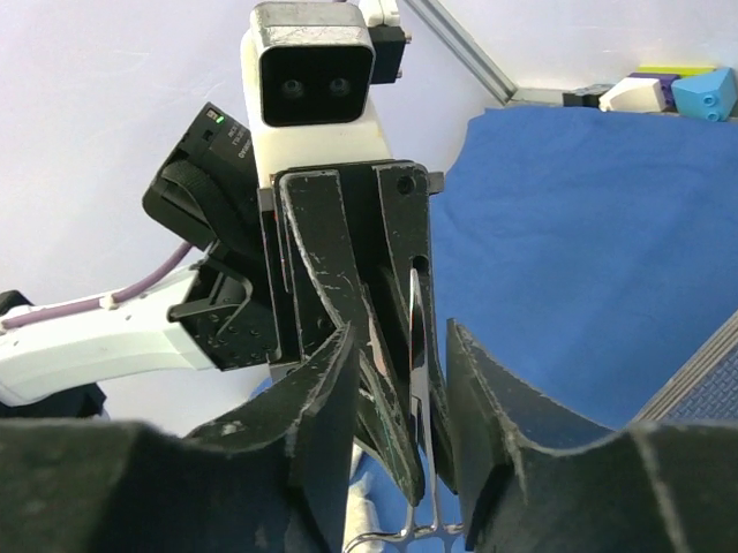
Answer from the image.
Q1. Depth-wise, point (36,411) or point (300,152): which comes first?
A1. point (300,152)

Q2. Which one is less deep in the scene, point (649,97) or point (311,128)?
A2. point (311,128)

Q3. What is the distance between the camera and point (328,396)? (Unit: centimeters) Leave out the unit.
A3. 9.7

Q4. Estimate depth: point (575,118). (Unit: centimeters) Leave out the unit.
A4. 58.1

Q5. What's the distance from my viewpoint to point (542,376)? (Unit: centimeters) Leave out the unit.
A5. 42.3

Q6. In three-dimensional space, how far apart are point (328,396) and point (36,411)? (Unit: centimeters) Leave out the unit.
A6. 42.0

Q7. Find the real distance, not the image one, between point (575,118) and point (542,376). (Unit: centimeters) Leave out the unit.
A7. 33.4

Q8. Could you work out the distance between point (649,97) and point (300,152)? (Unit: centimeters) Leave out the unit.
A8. 44.1

